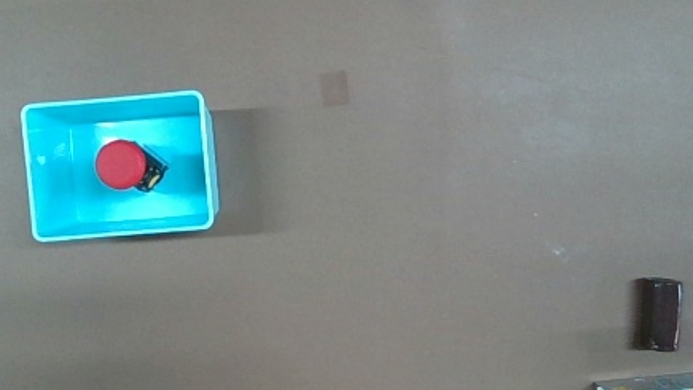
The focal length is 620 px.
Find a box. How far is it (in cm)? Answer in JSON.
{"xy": [54, 180], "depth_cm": 51.6}
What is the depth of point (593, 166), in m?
0.55
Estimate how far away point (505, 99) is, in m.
0.54
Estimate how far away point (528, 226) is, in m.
0.55
